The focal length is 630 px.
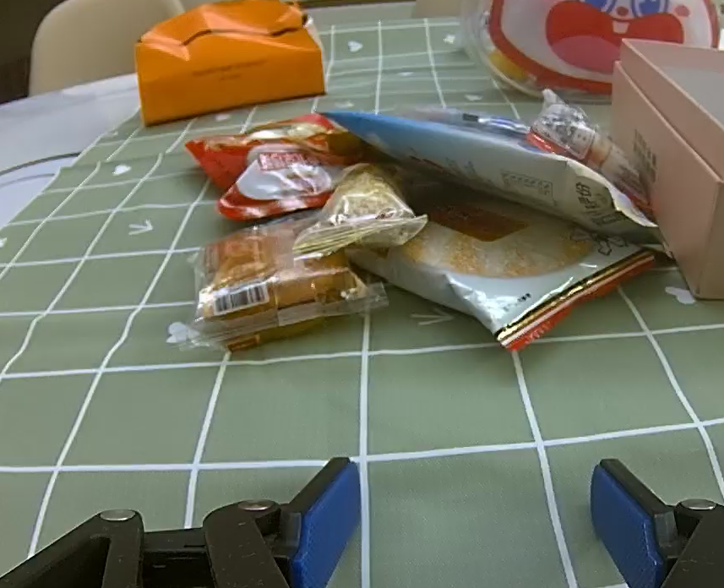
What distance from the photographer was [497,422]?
0.180m

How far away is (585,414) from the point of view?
0.178m

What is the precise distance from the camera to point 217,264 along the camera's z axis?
242 millimetres

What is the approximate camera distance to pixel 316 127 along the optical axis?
397mm

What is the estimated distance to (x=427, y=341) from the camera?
21.6cm

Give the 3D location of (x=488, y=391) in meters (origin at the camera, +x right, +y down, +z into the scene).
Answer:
(0.039, 0.030, 0.192)

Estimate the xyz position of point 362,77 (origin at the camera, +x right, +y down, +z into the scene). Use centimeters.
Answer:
(-0.4, -19.7, 55.3)

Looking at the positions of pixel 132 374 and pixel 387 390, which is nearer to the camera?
pixel 387 390

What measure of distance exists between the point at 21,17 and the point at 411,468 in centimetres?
172.0

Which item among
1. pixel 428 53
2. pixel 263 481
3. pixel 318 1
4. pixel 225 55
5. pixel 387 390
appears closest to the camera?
pixel 263 481

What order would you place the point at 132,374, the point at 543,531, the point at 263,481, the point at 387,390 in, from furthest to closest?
1. the point at 132,374
2. the point at 387,390
3. the point at 263,481
4. the point at 543,531

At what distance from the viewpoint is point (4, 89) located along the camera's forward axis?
147.6cm

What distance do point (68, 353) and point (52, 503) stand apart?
78 mm

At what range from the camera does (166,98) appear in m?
0.480

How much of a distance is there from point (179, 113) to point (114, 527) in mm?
452

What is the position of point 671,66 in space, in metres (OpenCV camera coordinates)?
(0.189, -0.148, 0.346)

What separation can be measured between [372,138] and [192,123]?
0.272 metres

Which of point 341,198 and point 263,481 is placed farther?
point 341,198

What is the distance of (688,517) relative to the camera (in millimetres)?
87

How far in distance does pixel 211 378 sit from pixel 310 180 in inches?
5.76

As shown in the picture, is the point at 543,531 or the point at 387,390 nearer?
the point at 543,531

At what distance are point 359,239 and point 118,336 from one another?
10.5cm

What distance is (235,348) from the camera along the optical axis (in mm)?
223
